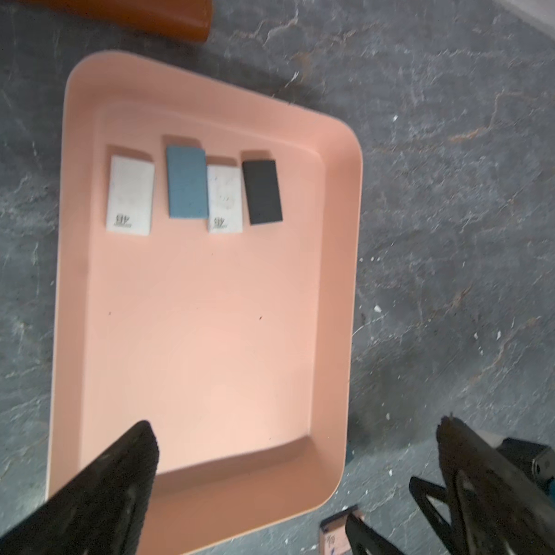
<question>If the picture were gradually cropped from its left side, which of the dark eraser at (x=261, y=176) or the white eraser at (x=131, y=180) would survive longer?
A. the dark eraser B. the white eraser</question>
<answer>A. the dark eraser</answer>
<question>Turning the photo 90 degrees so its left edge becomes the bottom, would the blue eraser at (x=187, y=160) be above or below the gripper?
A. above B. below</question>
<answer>B. below</answer>
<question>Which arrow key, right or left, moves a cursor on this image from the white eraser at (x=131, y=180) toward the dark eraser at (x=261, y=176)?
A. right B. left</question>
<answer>A. right</answer>
